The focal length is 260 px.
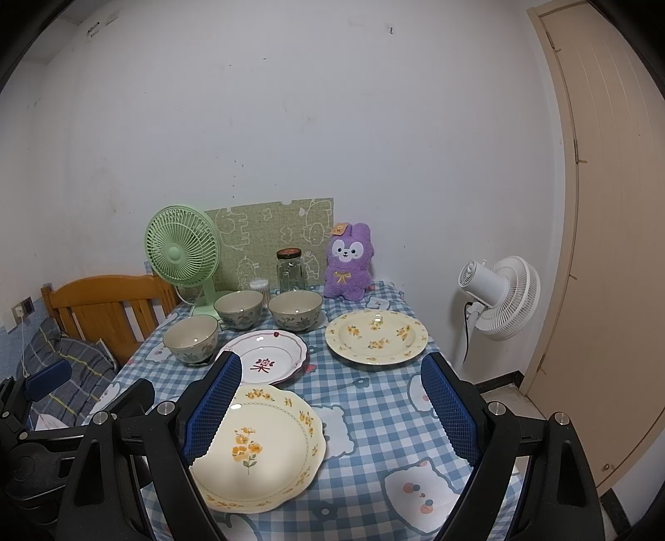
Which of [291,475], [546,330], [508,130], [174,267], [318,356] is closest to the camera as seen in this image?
[291,475]

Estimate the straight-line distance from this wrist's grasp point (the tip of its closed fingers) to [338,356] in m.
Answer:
0.378

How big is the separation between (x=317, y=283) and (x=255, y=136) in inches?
20.17

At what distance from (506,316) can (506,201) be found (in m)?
0.463

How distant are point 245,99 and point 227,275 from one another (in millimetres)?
577

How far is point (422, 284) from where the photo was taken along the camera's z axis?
87.3cm

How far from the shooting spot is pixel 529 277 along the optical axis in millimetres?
599

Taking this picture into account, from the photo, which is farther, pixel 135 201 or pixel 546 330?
pixel 546 330

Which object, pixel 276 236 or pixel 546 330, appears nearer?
pixel 276 236

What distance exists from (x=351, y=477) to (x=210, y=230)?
56.3cm

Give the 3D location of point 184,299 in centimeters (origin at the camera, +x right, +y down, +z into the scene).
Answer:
(-51.6, 4.9, 79.6)

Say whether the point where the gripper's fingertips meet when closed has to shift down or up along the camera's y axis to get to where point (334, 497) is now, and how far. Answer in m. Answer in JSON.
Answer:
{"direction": "down", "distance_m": 0.212}

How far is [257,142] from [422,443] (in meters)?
0.819

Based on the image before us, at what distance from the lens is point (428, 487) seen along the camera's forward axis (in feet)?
0.724

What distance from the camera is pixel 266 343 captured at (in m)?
0.522

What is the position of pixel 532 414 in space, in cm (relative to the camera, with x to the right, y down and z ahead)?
(108.1, 68.8, 92.3)

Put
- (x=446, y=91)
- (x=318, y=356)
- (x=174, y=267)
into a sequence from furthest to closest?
1. (x=446, y=91)
2. (x=174, y=267)
3. (x=318, y=356)

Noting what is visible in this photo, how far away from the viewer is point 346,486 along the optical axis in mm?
239

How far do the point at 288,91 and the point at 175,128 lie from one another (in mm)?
382

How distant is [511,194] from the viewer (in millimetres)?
767

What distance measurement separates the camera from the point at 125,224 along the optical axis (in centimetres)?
68.5

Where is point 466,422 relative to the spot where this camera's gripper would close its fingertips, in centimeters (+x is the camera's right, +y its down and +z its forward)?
(4.4, 0.8, -6.2)

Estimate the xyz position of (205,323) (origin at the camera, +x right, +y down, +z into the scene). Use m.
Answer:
(-0.276, 0.082, 0.510)

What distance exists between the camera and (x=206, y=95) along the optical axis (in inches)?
22.43

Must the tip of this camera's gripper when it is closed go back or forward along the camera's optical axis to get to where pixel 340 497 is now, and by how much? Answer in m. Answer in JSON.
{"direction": "forward", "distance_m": 0.096}

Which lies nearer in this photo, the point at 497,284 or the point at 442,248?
the point at 497,284

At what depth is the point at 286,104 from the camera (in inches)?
24.37
